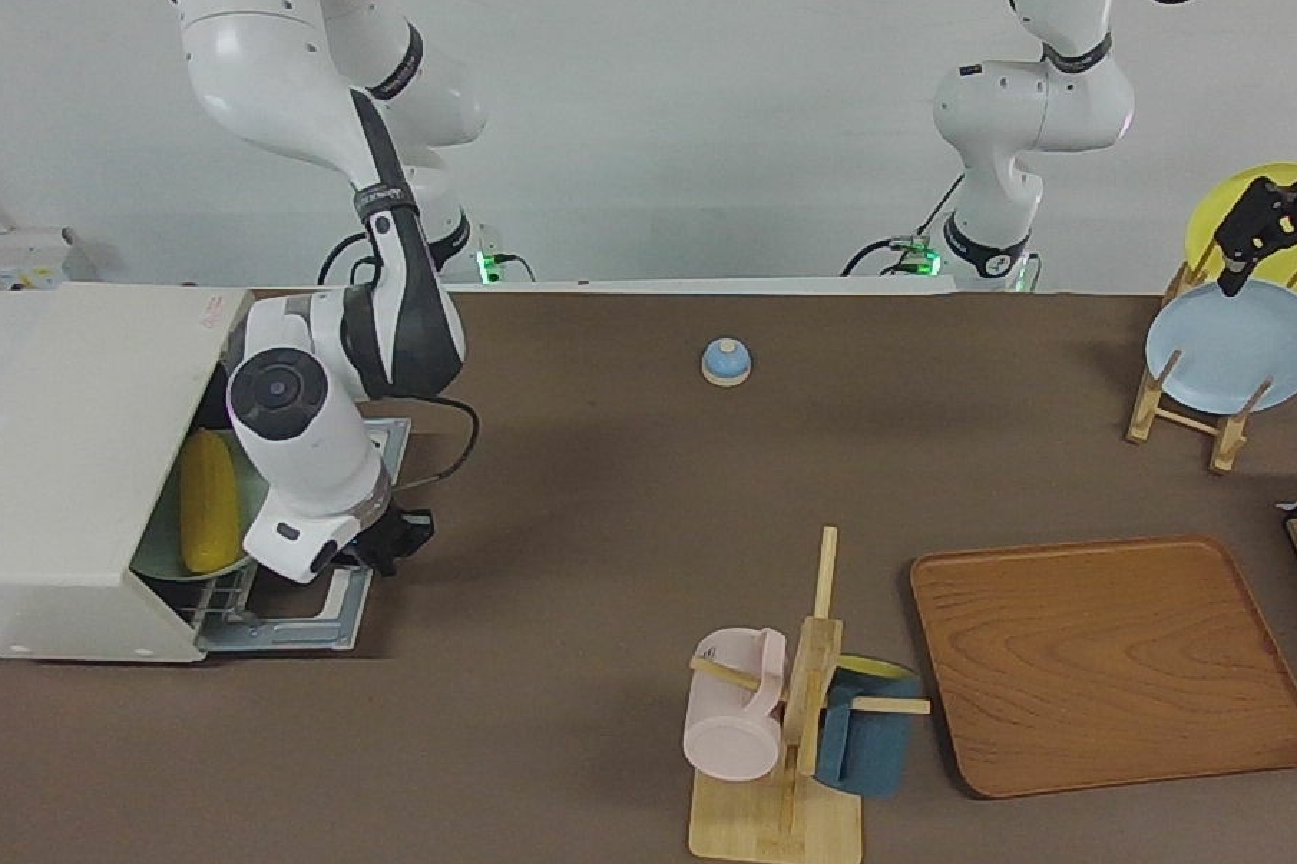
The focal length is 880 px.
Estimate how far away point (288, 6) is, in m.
0.70
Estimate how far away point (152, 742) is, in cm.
86.8
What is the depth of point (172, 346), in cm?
90.1
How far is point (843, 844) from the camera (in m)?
0.82
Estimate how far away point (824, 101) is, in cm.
169.2
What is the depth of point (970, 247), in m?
1.30
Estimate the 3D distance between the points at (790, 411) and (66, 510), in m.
0.77
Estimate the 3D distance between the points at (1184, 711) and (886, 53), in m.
1.24
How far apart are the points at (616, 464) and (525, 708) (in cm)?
31.5
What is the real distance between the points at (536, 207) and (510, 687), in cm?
123.7
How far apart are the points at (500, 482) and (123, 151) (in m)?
1.26
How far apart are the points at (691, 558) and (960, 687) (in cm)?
31.8
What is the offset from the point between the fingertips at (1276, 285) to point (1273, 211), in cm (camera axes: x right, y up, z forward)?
-5.8, 3.8, -8.6
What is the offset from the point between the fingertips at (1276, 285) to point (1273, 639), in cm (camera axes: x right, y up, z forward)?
13.2, -33.8, 20.8
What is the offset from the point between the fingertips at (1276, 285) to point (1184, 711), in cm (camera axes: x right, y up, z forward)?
1.0, -40.2, 16.0
